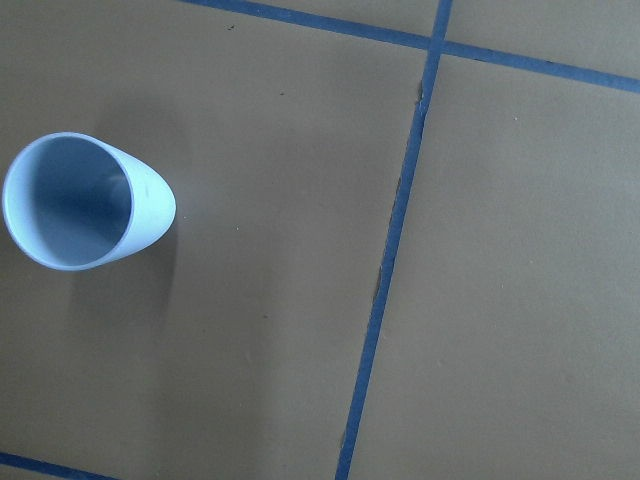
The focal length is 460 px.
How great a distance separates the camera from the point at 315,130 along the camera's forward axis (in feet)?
1.191

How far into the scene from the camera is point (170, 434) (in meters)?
0.378

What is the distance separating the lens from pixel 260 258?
36.9cm

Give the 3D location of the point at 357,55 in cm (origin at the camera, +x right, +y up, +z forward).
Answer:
(2.8, 14.2, 35.9)

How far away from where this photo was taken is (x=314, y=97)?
36.2 cm

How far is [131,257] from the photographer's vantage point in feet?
1.219

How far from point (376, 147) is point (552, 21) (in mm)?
165

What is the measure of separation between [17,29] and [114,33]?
0.260 ft

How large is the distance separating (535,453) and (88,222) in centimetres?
39.1

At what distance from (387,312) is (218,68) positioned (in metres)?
0.234

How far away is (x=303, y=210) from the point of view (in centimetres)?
36.6

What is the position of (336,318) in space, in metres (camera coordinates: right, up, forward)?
(0.012, -0.064, 0.369)

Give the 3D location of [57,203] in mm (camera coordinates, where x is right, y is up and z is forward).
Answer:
(-182, 24, 319)

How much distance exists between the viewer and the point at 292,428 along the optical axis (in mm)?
375

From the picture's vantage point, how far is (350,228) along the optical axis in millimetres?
366

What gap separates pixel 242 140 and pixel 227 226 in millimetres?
69

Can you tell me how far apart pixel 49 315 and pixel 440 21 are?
0.389 meters

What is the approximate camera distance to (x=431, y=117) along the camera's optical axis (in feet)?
1.181
